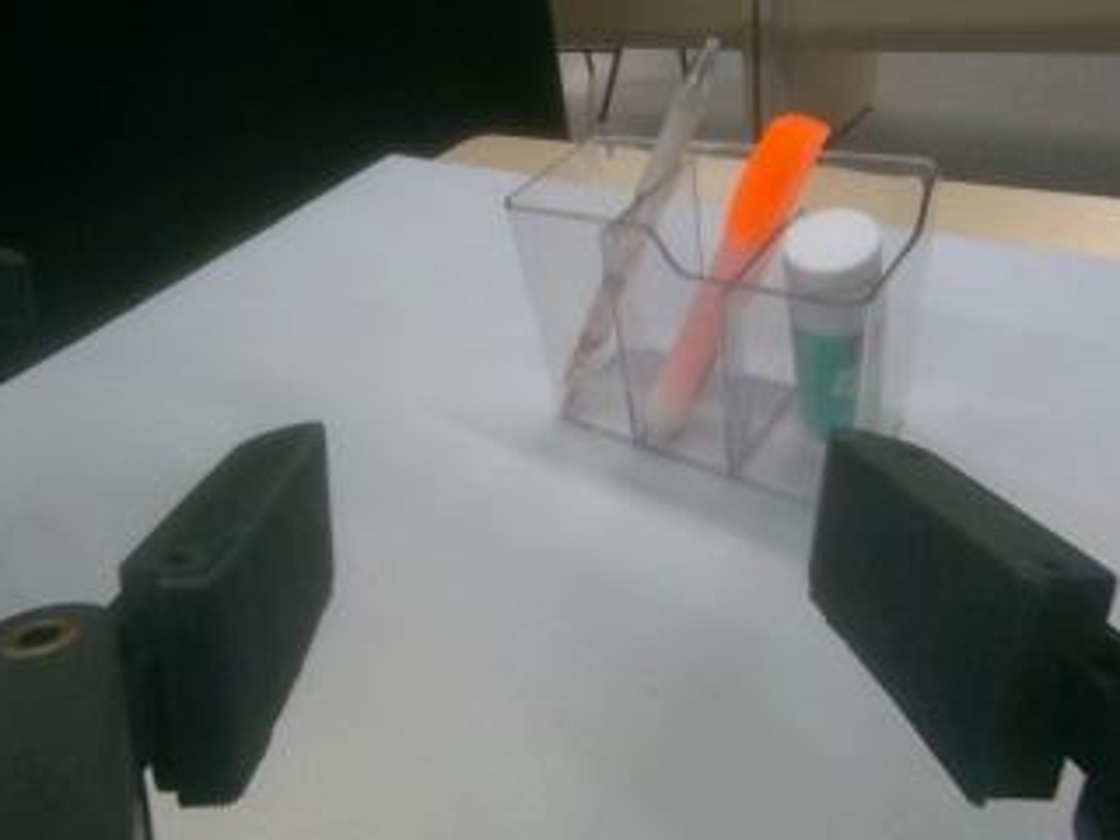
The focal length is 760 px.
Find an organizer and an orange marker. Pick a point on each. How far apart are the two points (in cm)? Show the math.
Organizer: at (621, 243), depth: about 24.4 cm
Orange marker: at (775, 176), depth: about 23.8 cm
Difference across the image: about 5.2 cm
Depth difference = 24.4 - 23.8 = 0.6 cm
Total distance = sqrt(difference across the image^2 + depth difference^2) = sqrt(5.2^2 + 0.6^2) = 5.2 cm
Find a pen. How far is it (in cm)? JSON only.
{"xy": [691, 96], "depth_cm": 26.2}
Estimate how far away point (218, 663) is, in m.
0.065
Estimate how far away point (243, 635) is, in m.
0.069
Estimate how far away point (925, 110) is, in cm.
198.0
